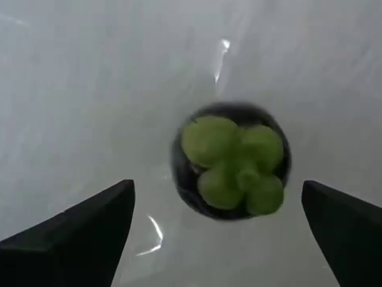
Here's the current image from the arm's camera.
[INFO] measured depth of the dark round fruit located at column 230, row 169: 132 millimeters.
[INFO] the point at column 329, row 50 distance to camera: 181 millimeters.
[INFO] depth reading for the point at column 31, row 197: 203 millimeters.
